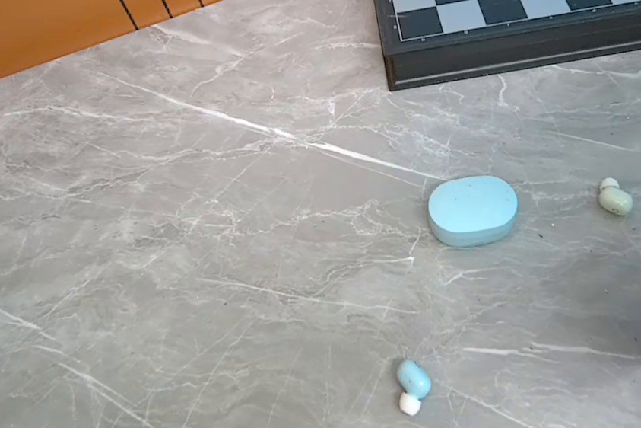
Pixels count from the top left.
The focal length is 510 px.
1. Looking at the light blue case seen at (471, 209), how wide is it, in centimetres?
5.9 cm
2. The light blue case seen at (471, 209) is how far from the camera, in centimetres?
33.8 cm
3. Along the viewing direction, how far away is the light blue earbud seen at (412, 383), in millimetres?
289 mm
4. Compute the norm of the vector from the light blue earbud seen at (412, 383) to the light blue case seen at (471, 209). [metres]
0.109 m
